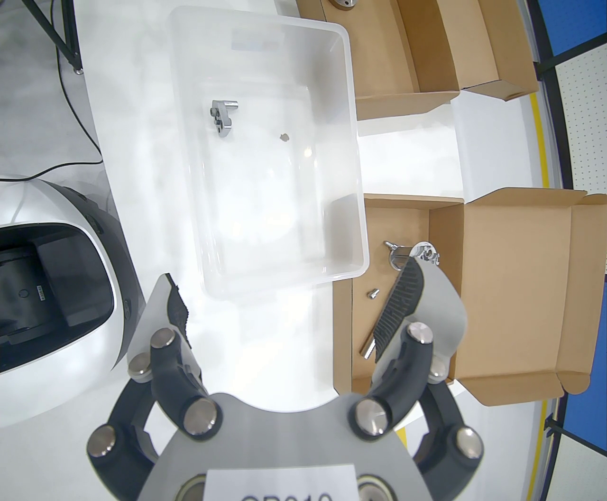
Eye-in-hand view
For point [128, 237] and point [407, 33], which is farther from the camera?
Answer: point [407, 33]
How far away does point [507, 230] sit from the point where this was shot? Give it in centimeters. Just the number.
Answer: 36
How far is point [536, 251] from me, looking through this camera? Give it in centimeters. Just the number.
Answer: 36
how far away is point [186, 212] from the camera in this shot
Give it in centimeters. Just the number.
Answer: 31
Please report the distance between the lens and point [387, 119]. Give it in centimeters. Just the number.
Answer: 39
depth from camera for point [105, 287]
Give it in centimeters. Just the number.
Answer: 55
